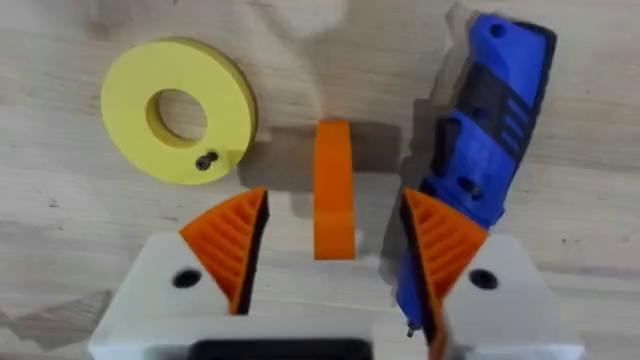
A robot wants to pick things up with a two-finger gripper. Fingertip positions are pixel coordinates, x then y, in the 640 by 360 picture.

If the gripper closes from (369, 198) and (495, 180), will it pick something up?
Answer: No

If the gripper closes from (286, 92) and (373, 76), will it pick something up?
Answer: No

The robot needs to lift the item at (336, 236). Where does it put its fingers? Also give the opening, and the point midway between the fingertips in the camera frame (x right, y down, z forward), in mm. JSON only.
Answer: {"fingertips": [[294, 190], [373, 190]], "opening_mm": 41, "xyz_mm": [5, 8, 189]}

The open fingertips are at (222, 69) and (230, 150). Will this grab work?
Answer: No

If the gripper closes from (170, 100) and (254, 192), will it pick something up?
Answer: Yes

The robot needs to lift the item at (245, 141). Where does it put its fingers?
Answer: [[112, 39], [180, 109]]

